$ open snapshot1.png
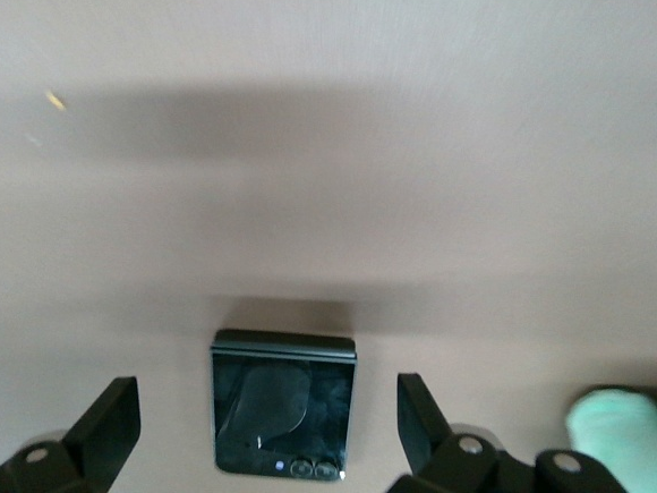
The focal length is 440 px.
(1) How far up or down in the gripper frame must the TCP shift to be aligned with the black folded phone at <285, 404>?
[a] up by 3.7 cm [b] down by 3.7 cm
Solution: [b] down by 3.7 cm
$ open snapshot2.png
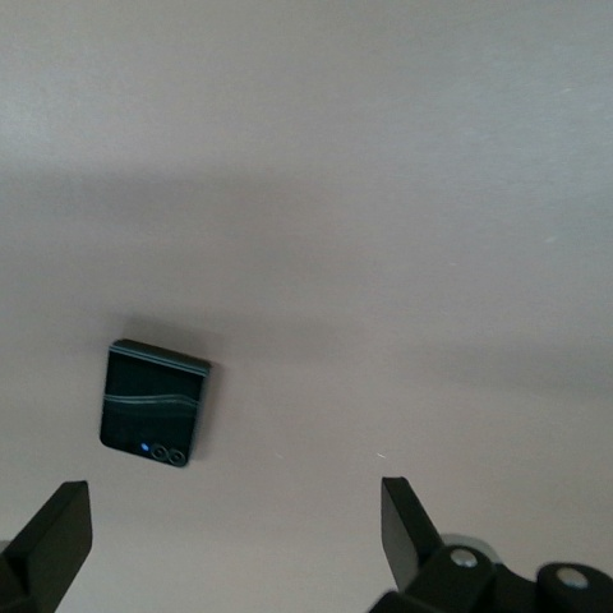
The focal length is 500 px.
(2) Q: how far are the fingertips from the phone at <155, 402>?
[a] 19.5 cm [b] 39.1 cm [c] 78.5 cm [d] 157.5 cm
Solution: [a] 19.5 cm
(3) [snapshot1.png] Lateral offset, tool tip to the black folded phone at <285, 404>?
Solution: right by 0.5 cm
